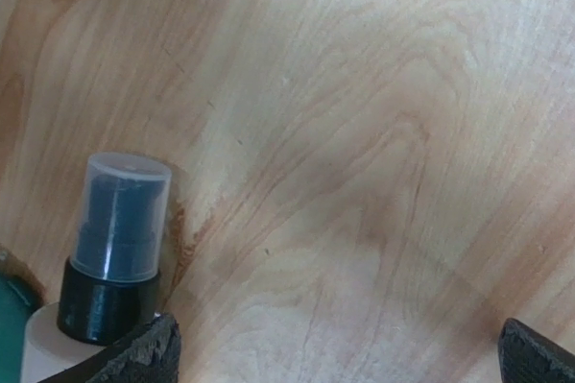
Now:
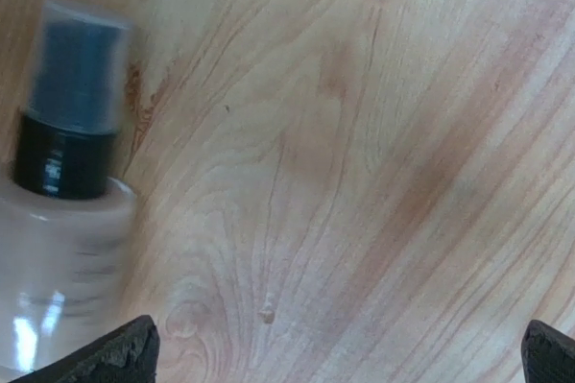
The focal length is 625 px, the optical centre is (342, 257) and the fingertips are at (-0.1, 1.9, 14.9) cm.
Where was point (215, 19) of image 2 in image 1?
[259, 166]
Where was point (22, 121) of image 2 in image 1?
[66, 268]
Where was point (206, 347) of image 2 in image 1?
out of view
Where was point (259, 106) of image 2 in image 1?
[298, 251]
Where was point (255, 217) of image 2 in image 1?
[289, 359]
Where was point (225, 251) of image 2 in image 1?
out of view
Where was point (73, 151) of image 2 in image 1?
[113, 297]
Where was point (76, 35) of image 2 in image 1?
[117, 190]
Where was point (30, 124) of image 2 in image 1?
[73, 273]
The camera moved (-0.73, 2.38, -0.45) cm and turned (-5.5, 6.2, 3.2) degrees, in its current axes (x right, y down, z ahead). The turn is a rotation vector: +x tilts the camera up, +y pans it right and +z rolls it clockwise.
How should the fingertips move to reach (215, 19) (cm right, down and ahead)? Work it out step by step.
Same point in image 1: (259, 166)
Lens distortion: small
Corrected for the turn = (259, 166) rotated by (5.5, -6.2, -3.2) degrees = (180, 108)
Shift in y = 108 - 19 = 89 px
Pixels from centre = 108 - 257 = -149 px
Depth = (focal length * move down - pixels from centre * move ahead) / shift = (625 * 2.38 - (-149) * (-0.45)) / 89 = (1487.5 - 67.05) / 89 = 1420.45 / 89 = 16.0 cm
Right of the camera = (x - centre x) * depth / focal length = (215 - 342) * 16.0 / 625 = -3.3 cm
Down from the camera = (y - centre y) * depth / focal length = (19 - 257) * 16.0 / 625 = -6.1 cm
From the fingertips = (right, down, depth) - fingertips = (-3.3, -6.1, 16.0) - (-0.1, 1.9, 14.9) = (-3.2, -8.0, 1.1) cm
Between the fingers? no
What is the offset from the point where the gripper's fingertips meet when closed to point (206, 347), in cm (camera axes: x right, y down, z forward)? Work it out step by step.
Same point in image 1: out of view, so can't triangulate
Depth by eye ≈ 19.0 cm
Right of the camera = (x - centre x) * depth / focal length = (206 - 342) * 19.0 / 625 = -4.1 cm
Down from the camera = (y - centre y) * depth / focal length = (347 - 257) * 19.0 / 625 = 2.7 cm
From the fingertips = (right, down, depth) - fingertips = (-4.1, 2.7, 19.0) - (-0.1, 1.9, 14.9) = (-4.0, 0.8, 4.1) cm
Between the fingers? no
